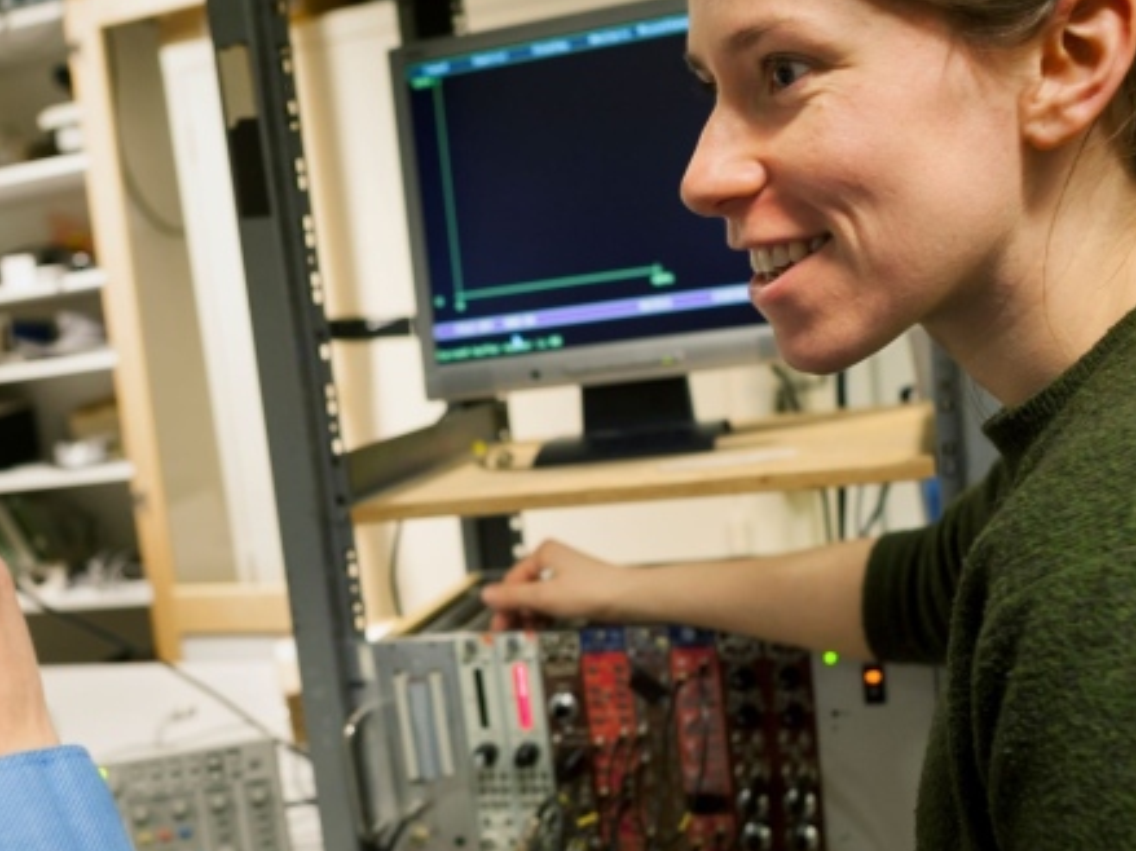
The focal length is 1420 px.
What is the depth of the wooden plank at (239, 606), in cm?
374.2
